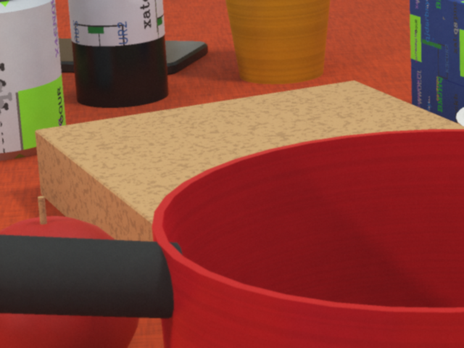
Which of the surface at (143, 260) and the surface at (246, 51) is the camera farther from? The surface at (246, 51).
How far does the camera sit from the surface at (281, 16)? 100.7 cm.
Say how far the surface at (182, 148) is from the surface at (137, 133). 3.9 cm.
